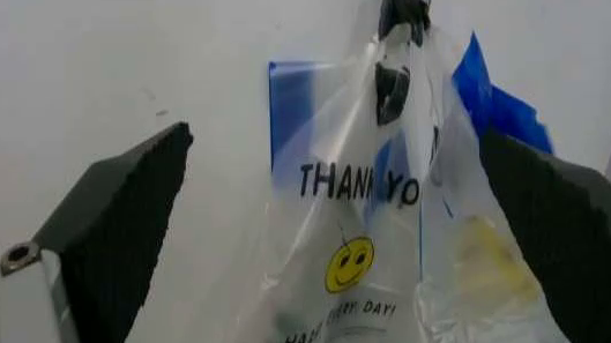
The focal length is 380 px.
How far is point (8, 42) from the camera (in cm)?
35.7
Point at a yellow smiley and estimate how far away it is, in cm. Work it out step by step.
Location: (351, 262)
Edge pixels: (326, 287), (371, 242)
Span in pixels = √((371 − 326)² + (287 − 242)²) = 64 px
Actual span ≈ 7.9 cm
Depth = focal length × actual span ÷ span in pixels = 380 × 7.9 ÷ 64 = 46.9 cm
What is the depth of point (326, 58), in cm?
45.9
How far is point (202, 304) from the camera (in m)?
0.46
